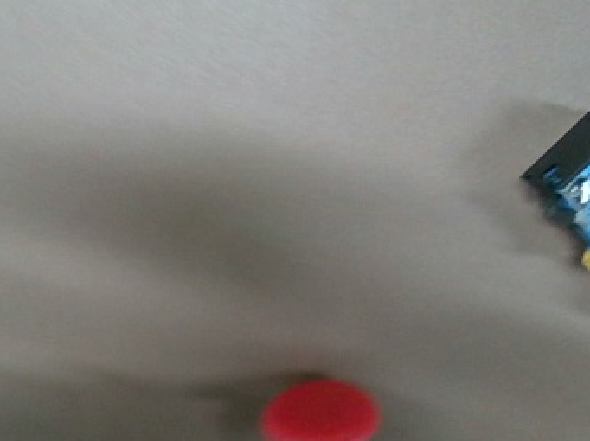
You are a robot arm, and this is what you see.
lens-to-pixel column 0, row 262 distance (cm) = 22.0
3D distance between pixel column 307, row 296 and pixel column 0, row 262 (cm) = 10.7
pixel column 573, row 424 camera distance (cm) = 26.6
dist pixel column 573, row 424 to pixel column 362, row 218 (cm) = 11.7
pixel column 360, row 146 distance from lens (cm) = 23.0
